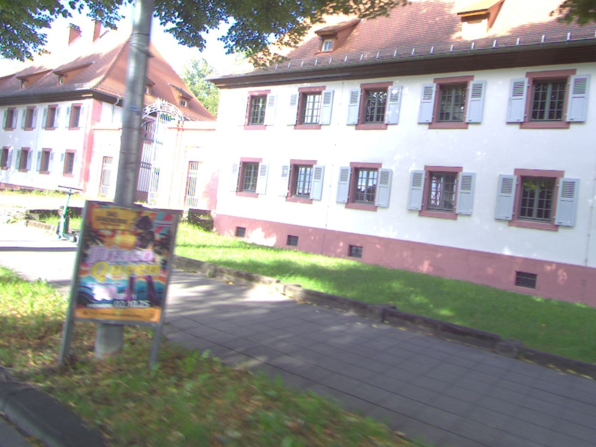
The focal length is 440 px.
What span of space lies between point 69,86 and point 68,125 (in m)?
2.64

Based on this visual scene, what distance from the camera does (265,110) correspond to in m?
20.4

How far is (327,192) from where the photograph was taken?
17.7m

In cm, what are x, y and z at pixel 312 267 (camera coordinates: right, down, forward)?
(36, 101, 1046)

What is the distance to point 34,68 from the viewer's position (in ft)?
132

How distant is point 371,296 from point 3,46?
1314 cm

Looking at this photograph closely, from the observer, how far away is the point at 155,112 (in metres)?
32.1

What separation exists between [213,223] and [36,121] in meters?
20.1

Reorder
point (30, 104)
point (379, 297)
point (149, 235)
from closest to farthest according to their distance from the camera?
point (149, 235) < point (379, 297) < point (30, 104)

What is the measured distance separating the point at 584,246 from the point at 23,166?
36.6 metres

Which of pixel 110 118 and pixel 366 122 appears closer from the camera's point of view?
pixel 366 122

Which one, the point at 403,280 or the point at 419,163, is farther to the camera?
the point at 419,163

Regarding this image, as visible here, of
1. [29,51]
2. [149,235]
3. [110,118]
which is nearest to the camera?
[149,235]

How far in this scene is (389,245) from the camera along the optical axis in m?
15.8

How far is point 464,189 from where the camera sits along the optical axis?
14.2 m

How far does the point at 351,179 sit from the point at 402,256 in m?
3.62

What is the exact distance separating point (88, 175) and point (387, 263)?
70.9 feet

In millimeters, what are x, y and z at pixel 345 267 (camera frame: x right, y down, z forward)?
(1250, 1102, 11422)

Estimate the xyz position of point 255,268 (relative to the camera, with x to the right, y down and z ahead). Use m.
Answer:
(-0.83, 0.89, 9.21)

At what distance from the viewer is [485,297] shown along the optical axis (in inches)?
364

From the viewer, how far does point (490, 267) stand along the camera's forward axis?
13.6 metres

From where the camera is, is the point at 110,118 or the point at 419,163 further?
the point at 110,118

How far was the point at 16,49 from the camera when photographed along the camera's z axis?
540 inches
